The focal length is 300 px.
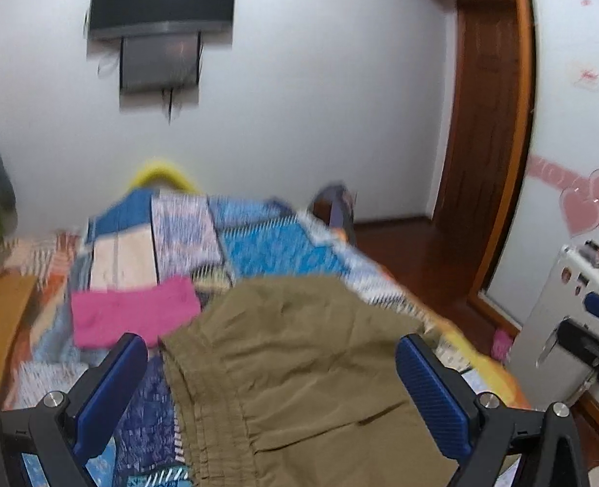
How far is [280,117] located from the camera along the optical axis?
5.184 ft

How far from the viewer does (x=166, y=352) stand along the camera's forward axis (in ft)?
1.208

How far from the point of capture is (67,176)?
118.2cm

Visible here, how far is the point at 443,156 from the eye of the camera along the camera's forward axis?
2184 millimetres

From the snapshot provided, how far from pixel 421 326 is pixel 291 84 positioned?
149.5 centimetres

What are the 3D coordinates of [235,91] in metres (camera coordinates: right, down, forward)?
(-0.321, -0.805, 1.407)

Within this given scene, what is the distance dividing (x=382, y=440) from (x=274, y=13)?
1792mm

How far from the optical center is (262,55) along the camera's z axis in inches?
54.03

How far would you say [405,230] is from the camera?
2288mm

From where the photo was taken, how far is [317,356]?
0.354 m

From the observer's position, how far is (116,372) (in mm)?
80

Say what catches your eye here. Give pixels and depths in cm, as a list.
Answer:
- bed [269, 249]: 70.8 cm
- olive pants [298, 405]: 28.1 cm
- pink garment [133, 310]: 51.4 cm

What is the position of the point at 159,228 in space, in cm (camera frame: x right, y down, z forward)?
(-35.9, -4.0, 71.0)

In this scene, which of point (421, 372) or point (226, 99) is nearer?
point (421, 372)

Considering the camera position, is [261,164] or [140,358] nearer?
[140,358]

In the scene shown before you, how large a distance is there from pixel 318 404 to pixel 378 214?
6.857 feet

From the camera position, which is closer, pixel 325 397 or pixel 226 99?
pixel 325 397

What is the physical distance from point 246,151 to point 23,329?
1389 mm
